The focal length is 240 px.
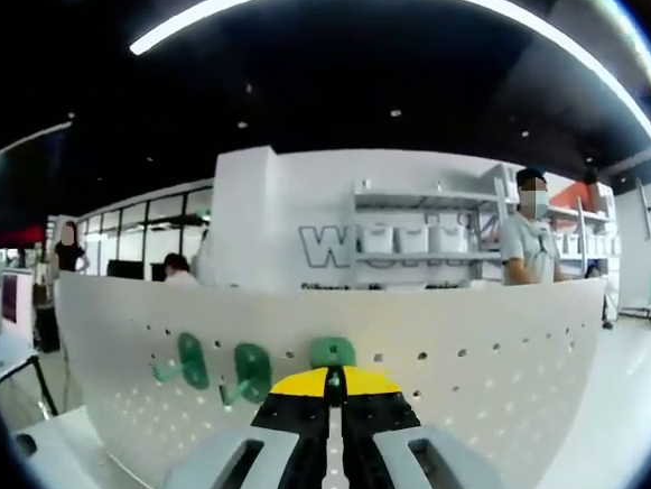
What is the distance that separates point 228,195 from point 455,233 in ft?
8.107

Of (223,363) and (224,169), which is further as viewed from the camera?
(224,169)

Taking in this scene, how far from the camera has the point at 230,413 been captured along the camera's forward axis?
13.0 cm

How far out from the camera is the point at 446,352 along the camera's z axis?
4.55 inches

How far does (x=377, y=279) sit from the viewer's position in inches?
100.26

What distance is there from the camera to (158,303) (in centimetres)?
14.7

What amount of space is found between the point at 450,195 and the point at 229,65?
234.8cm

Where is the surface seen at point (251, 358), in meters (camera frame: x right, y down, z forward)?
(-0.047, 0.070, 0.131)

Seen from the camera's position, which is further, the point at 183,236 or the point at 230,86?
the point at 183,236

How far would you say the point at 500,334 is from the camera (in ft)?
0.364

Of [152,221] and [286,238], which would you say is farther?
[152,221]

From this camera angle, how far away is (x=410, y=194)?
2075 mm

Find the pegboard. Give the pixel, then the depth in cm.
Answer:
(465, 361), 11.3 cm

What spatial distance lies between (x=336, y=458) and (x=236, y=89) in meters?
2.443

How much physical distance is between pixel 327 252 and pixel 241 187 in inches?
49.77

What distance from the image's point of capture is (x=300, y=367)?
127 mm

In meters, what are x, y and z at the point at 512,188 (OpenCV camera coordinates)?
(1.996, -0.634, 1.922)

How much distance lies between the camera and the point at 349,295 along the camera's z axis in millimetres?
127
